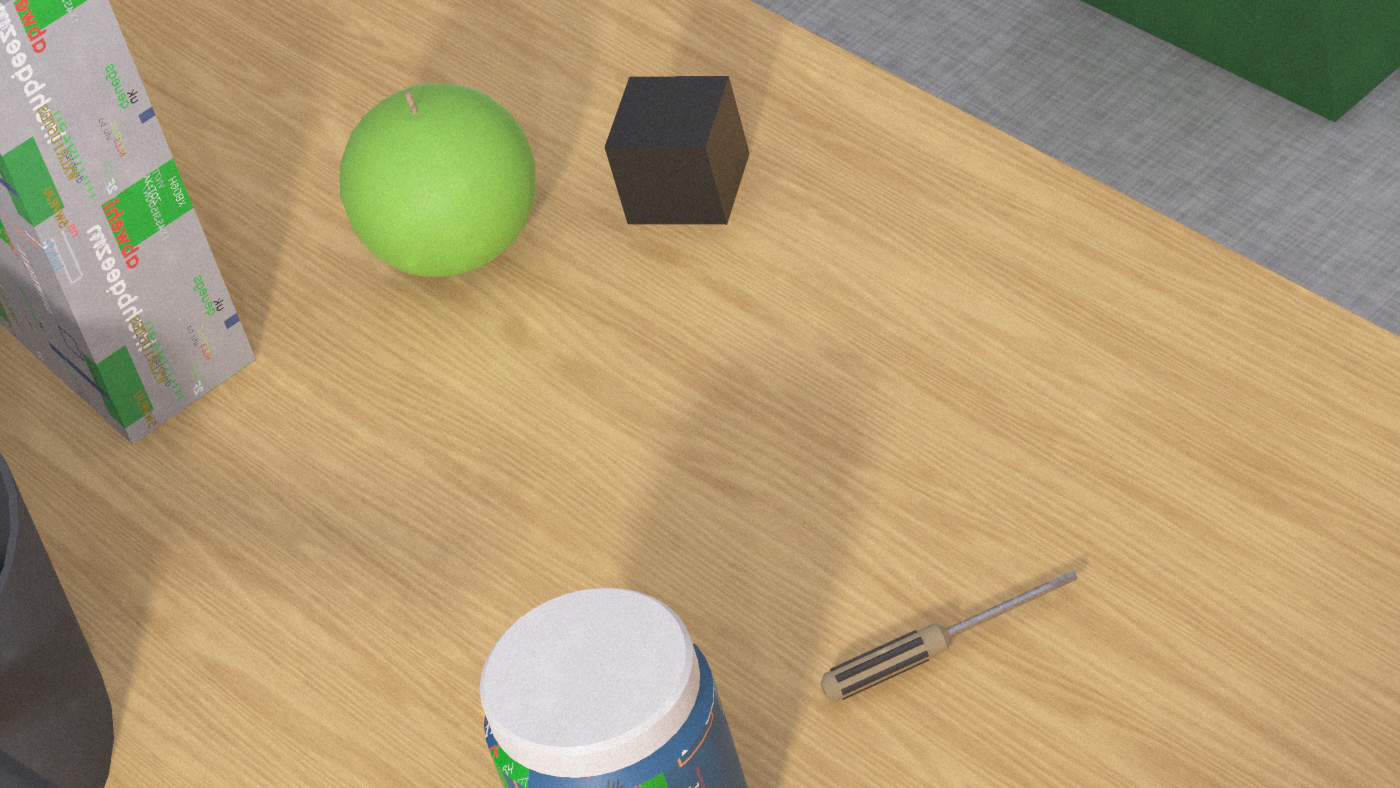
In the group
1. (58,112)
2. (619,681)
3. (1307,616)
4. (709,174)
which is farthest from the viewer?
(709,174)

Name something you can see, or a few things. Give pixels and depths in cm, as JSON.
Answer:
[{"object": "screwdriver", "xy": [916, 647], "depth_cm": 133.0}]

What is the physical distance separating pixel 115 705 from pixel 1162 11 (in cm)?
129.8

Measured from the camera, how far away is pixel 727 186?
4.993 ft

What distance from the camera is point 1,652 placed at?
51.05 inches

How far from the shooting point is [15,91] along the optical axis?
138.6 cm

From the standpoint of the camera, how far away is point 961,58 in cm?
258.9

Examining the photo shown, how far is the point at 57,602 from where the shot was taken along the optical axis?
135.1cm

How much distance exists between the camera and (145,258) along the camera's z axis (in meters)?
1.462

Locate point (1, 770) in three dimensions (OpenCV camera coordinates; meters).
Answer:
(-0.225, 0.121, 1.220)

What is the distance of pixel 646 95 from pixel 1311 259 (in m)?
0.951

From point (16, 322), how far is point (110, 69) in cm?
17.4

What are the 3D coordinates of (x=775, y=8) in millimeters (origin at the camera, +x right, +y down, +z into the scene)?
(53, -272, 2670)

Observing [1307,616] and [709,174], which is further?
[709,174]

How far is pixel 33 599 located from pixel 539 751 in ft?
0.702

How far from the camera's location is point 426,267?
1.506 meters

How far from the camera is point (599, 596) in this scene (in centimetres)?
125.4

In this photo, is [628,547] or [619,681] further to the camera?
[628,547]
